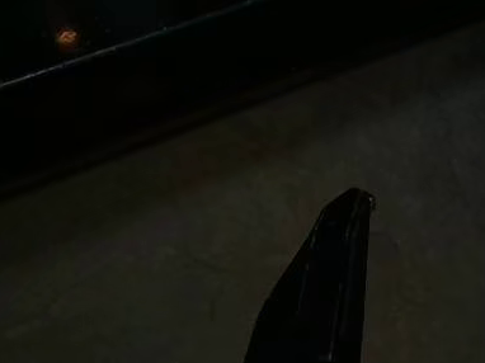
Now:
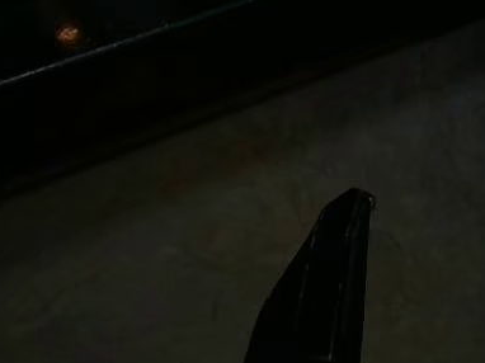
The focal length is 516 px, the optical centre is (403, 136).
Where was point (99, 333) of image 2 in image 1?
[98, 334]
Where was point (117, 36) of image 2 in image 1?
[116, 38]
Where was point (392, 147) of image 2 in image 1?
[390, 149]
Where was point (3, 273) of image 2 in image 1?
[2, 275]
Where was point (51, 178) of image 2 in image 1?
[50, 180]
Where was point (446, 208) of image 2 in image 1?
[443, 210]
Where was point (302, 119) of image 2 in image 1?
[300, 121]
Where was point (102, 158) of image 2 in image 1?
[101, 159]
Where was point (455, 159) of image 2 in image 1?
[452, 160]
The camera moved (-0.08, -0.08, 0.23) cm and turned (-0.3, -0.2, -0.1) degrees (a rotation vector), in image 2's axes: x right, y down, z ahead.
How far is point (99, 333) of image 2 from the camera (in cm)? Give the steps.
Same point in image 1: (98, 334)
Lens distortion: too large to triangulate
Depth ≈ 31.6 cm
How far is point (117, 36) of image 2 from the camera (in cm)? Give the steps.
Same point in image 1: (116, 38)
Lens distortion: small
With the camera's turn undone = (116, 38) rotated by (0.3, 0.2, 0.1) degrees = (118, 35)
Parallax in x = 118 − 117 = 1 px, too small to triangulate
Depth ≈ 22.0 cm
